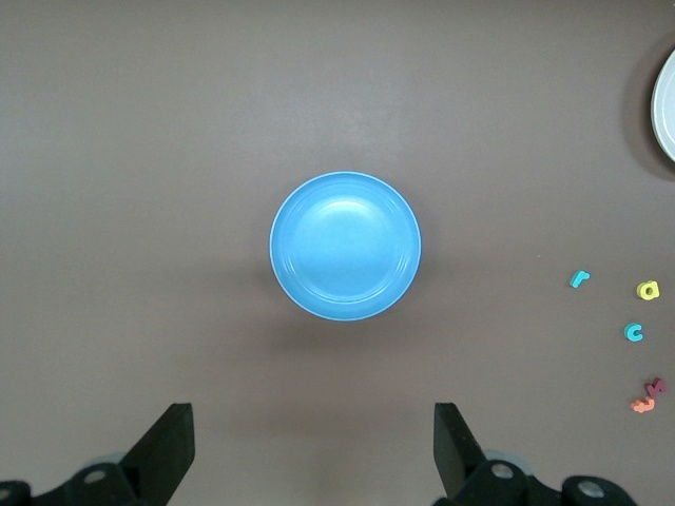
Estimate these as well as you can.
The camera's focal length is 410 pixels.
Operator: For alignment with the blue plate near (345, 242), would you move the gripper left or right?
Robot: Right
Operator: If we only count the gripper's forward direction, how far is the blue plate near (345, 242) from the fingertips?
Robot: 39.5 centimetres
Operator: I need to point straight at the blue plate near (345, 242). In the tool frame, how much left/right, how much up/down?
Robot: Right by 1.6 centimetres, up by 4.8 centimetres
